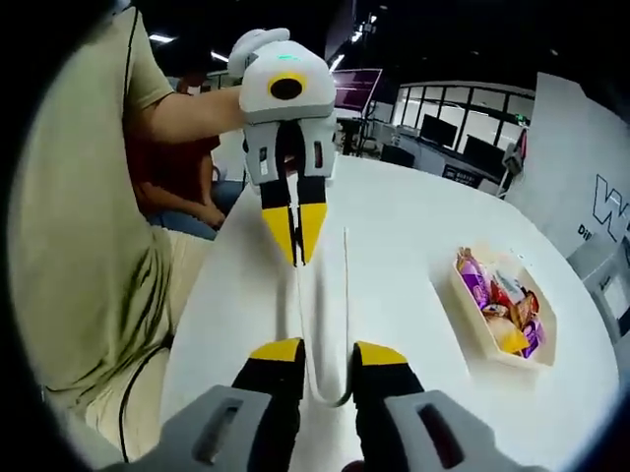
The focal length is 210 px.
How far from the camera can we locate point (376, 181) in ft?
1.547

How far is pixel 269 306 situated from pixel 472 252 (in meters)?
0.273

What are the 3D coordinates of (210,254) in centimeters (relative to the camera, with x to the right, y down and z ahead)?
(-13.0, 0.6, 20.8)

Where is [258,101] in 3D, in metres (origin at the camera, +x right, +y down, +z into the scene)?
(-0.051, -0.112, 0.123)

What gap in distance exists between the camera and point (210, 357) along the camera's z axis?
0.124m

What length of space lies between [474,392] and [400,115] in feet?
21.007

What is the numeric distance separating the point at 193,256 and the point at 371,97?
79.5cm

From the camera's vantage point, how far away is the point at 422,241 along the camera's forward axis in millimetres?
293

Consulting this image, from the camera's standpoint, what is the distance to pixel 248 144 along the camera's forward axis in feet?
0.506

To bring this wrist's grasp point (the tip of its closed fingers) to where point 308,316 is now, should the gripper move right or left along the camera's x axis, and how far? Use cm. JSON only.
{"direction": "left", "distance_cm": 2.6}

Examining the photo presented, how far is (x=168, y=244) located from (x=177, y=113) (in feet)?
0.738

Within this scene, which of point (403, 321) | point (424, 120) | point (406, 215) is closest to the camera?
point (403, 321)

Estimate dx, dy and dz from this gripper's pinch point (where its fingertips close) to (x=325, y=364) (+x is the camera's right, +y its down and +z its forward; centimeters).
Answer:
(-1.2, 3.2, 1.1)

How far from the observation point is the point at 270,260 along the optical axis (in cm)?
21.7

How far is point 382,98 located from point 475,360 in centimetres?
273.9

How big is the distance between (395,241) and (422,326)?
13.6cm

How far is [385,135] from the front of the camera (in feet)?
13.072

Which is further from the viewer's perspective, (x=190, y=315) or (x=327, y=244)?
(x=327, y=244)

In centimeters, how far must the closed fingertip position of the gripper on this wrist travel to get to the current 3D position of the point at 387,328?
6.3

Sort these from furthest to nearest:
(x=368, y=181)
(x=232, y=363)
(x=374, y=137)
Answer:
(x=374, y=137), (x=368, y=181), (x=232, y=363)

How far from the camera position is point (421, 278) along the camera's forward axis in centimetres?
22.8

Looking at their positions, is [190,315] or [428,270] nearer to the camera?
[190,315]

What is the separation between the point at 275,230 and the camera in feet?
0.513

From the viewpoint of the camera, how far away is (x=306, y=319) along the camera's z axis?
0.552 ft

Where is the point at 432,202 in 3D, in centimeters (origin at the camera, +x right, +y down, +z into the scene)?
(25.5, -11.1, 44.2)

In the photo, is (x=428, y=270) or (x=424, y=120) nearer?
(x=428, y=270)

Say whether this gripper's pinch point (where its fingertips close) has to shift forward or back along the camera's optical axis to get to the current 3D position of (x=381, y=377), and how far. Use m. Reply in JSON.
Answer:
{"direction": "back", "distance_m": 0.056}
